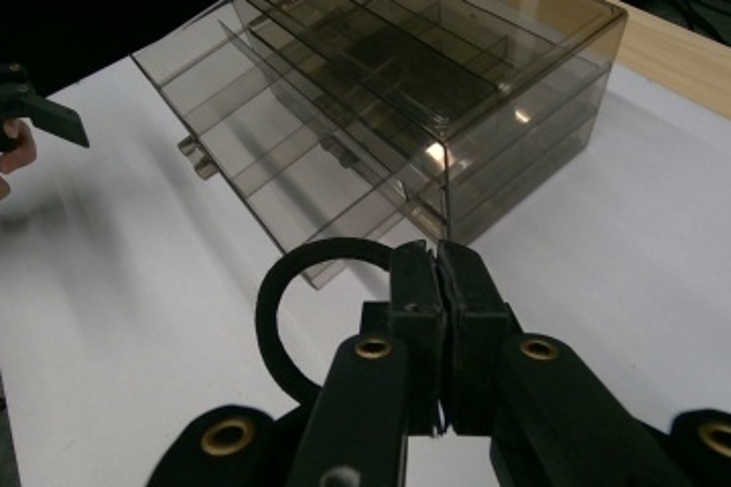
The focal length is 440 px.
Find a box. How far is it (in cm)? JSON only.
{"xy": [374, 112], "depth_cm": 24.3}
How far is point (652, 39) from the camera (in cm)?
36.3
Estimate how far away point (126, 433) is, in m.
0.265
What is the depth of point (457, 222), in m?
0.261
